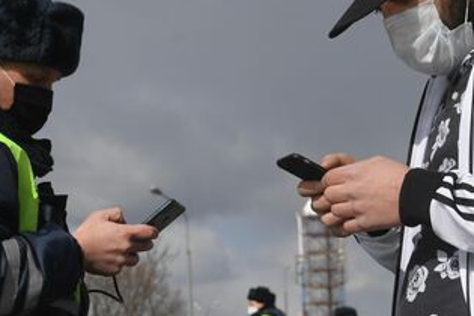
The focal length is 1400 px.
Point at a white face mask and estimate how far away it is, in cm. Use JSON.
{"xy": [431, 35], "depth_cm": 233.6}
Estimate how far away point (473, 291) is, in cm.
213.3
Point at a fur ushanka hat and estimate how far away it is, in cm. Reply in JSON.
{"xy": [12, 26], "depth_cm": 258.9}
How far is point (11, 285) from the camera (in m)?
2.284
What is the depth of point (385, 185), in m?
2.180
